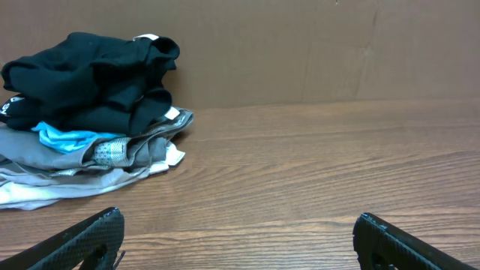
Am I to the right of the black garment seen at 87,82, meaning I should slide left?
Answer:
yes
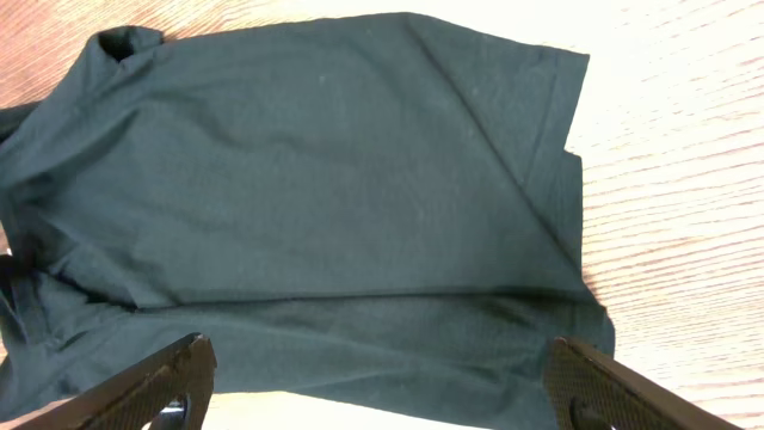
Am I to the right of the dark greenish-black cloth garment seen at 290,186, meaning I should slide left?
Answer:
yes
